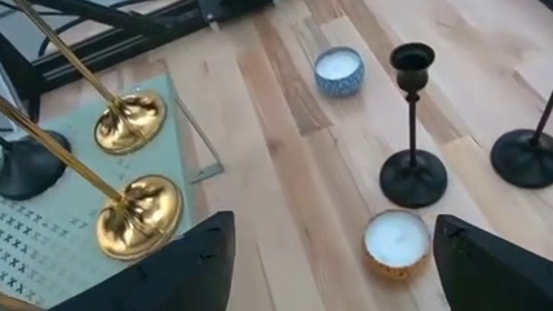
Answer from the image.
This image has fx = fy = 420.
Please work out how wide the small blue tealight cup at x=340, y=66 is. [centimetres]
6.0
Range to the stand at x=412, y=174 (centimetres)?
42.3
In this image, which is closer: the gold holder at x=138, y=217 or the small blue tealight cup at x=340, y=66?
gold holder
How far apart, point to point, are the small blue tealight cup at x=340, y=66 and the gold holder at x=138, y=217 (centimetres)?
31.6
